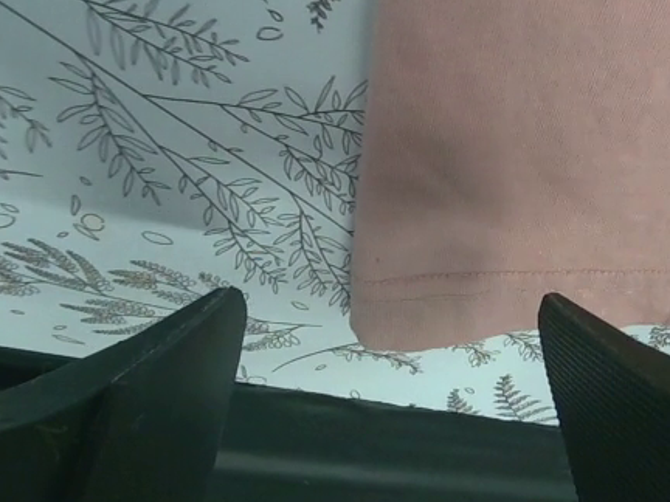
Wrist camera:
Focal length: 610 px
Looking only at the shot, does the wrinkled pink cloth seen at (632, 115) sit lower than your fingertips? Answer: no
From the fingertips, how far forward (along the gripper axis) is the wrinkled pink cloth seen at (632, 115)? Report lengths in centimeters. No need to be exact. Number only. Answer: 4
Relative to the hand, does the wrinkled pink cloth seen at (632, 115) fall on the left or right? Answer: right
